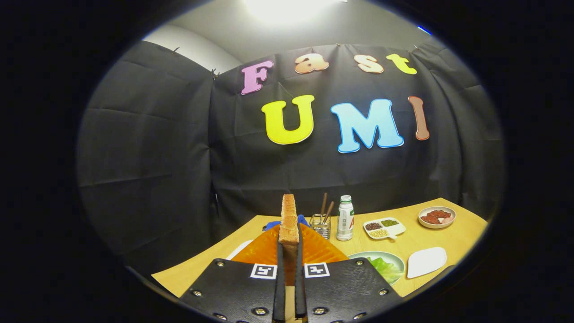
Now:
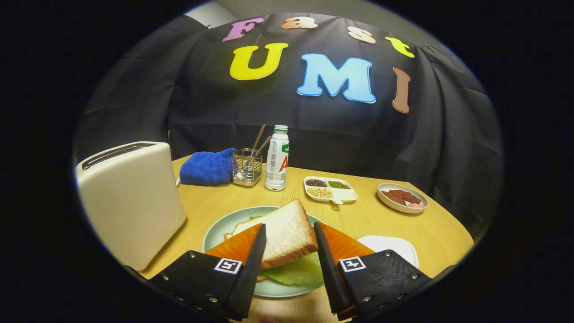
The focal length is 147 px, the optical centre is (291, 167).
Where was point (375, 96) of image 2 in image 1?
[402, 137]
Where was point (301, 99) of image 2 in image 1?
[343, 157]
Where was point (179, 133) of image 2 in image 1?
[231, 198]
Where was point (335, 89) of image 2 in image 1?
[370, 140]
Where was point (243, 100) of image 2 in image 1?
[291, 164]
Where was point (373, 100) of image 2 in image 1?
[402, 142]
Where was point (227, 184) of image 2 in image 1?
hidden
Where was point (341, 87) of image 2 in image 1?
[374, 137]
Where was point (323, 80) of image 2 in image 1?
[357, 133]
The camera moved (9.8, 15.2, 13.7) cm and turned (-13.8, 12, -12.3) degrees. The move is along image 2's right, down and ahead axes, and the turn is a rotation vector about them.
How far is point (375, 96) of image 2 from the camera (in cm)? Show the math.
In image 1: (402, 137)
Lens distortion: too large to triangulate
Estimated depth ≈ 53.1 cm
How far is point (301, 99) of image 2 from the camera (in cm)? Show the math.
In image 1: (343, 157)
Lens distortion: too large to triangulate
Estimated depth ≈ 59.5 cm
